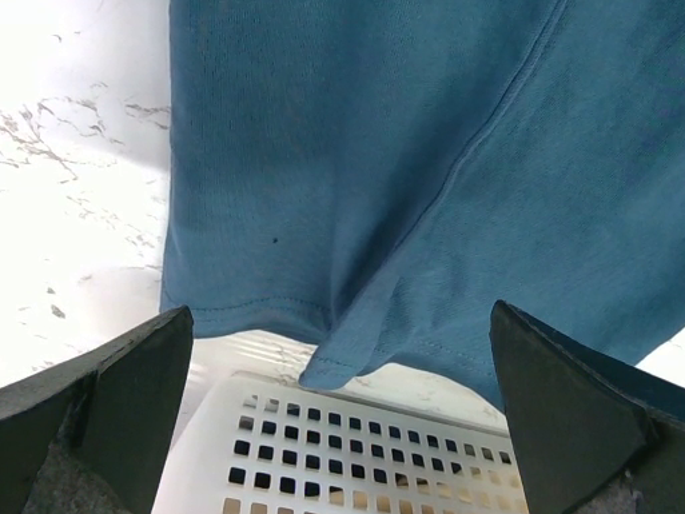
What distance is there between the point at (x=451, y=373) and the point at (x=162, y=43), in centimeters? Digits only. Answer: 18.2
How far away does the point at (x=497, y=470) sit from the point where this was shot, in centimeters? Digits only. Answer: 26.3
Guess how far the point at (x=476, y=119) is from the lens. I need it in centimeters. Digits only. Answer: 15.7
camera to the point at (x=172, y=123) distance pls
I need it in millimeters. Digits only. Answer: 157
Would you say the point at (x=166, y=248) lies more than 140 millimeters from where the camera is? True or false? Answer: True.
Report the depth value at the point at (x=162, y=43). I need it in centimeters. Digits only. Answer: 15.4
